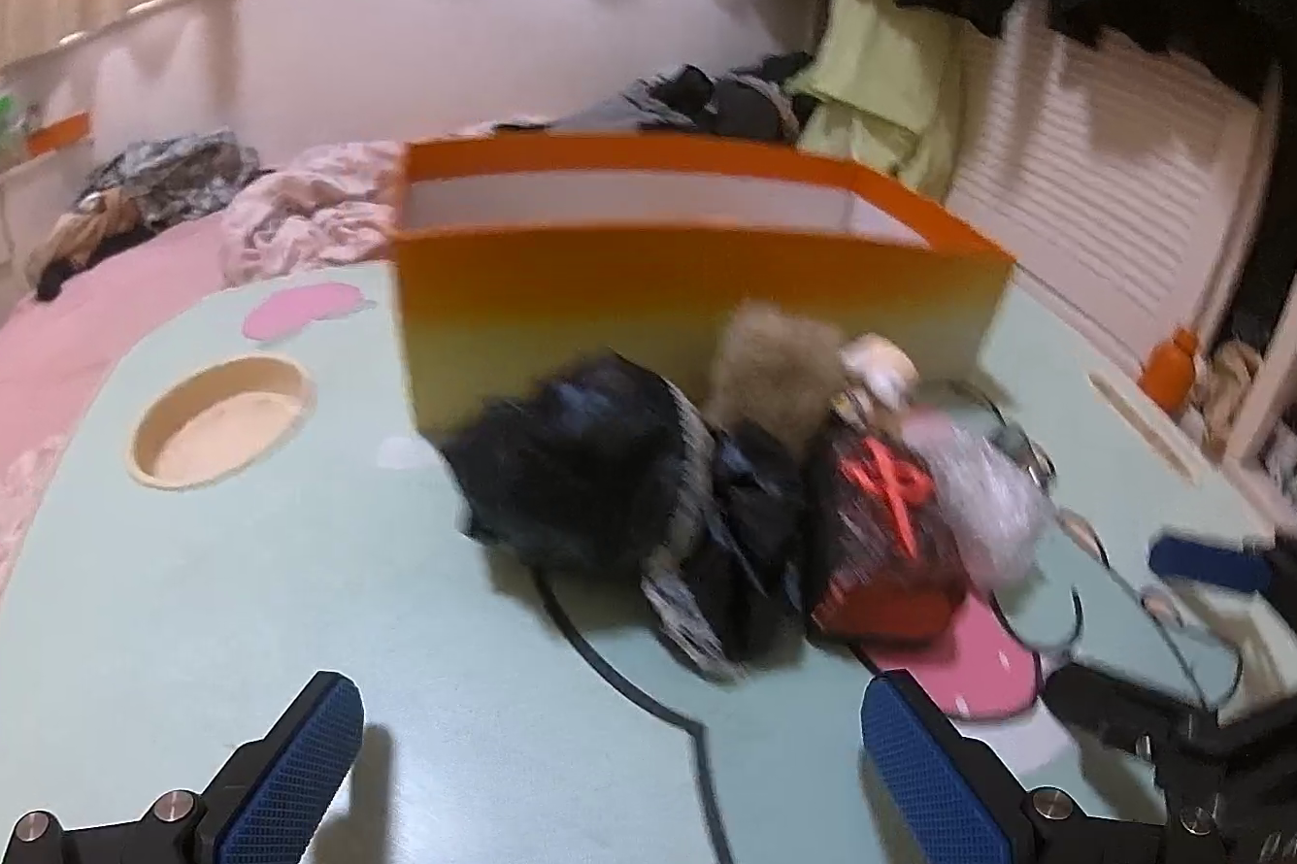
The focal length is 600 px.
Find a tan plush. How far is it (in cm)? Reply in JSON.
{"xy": [777, 376], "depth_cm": 14.3}
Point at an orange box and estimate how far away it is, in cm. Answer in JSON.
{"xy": [540, 249], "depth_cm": 14.1}
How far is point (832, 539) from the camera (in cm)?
12.8
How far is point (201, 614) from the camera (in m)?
0.125
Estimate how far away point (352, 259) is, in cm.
45.8
